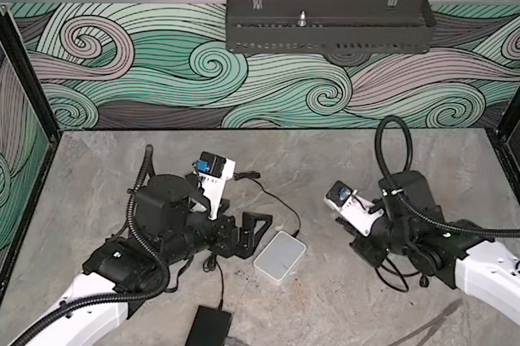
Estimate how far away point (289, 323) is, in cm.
91.0
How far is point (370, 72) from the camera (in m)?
1.172
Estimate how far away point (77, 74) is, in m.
1.179
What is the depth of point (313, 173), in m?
1.171
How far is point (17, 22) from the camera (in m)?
1.049
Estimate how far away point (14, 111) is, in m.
1.104
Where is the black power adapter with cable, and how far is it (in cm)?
(210, 264), 98.5 cm
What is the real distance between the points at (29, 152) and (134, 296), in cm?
78.0
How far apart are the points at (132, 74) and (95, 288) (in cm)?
74.6
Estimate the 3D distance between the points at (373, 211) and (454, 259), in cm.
18.0
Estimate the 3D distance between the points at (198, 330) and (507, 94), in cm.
94.8
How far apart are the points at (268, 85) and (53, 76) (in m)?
0.527
